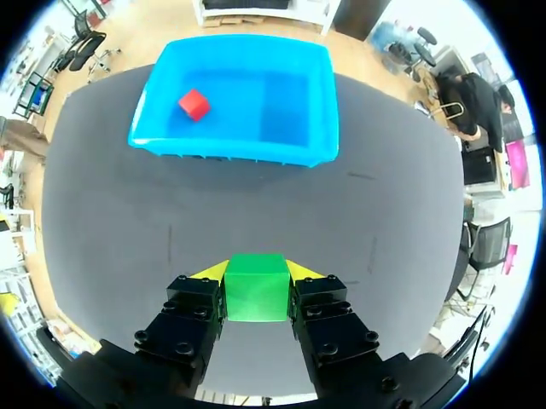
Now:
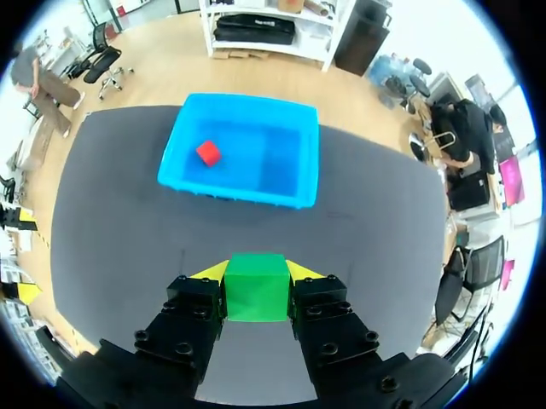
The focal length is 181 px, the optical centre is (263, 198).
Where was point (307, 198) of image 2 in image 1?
[327, 148]
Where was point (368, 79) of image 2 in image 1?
[371, 44]
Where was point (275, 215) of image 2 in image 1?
[283, 175]
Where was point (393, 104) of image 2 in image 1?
[397, 70]
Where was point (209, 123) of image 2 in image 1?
[195, 73]
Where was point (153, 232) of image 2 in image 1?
[134, 209]
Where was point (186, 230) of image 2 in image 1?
[171, 202]
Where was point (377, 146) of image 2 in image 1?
[395, 101]
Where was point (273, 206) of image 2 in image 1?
[279, 164]
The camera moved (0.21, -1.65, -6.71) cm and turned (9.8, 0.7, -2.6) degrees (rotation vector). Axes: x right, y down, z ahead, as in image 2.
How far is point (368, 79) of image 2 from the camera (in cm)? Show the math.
In image 1: (371, 44)
Lens distortion: too large to triangulate
Estimated depth ≈ 135.9 cm
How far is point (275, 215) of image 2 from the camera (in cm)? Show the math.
In image 1: (283, 175)
Lens distortion: small
Without the rotation = (283, 175) rotated by (-9.8, -0.7, 2.6) degrees = (281, 207)
Parallax in y = 207 − 215 = -8 px, too small to triangulate
Estimated depth ≈ 30.2 cm
